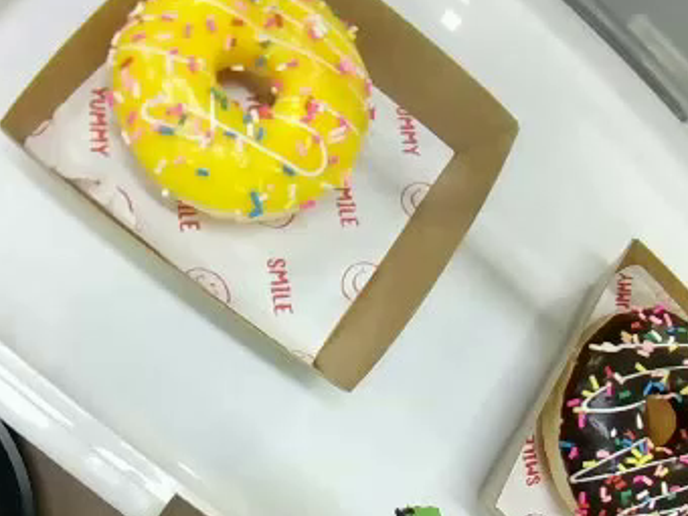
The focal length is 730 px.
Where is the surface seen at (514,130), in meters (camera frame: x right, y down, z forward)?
(0.066, -0.049, 0.275)

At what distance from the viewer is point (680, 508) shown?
26.5 cm

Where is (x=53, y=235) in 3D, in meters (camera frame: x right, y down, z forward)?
(-0.098, -0.008, 0.234)

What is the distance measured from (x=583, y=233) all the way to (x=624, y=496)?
0.383ft

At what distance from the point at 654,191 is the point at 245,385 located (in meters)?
0.222

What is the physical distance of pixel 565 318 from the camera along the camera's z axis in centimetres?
30.4

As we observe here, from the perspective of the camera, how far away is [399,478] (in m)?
0.261

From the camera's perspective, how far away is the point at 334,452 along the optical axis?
0.835 feet

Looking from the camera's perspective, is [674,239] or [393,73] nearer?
[393,73]

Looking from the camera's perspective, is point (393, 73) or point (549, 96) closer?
point (393, 73)

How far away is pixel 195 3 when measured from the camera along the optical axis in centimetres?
23.4

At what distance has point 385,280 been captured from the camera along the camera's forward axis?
0.266 metres

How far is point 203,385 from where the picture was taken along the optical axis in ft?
0.796

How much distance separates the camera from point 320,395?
0.258 metres

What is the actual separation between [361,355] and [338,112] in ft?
0.271

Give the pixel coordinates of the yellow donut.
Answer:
(237,94)

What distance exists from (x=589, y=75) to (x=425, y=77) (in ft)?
0.352

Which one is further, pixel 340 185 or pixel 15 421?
pixel 340 185
